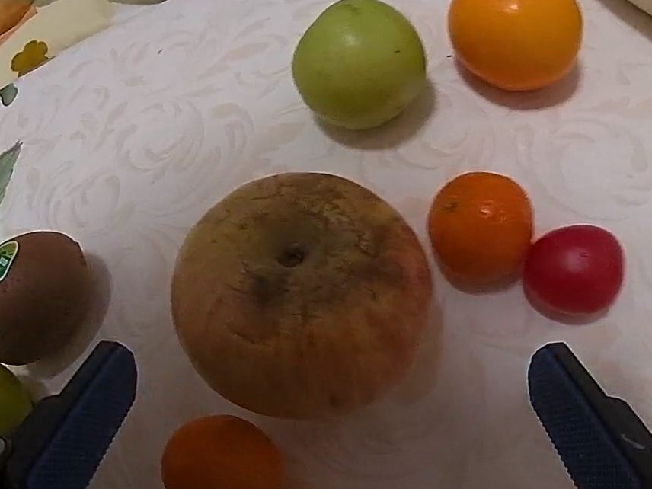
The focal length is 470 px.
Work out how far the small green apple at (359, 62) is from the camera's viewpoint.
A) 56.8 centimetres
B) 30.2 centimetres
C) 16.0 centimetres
C)
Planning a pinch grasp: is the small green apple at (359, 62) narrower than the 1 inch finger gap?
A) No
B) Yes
A)
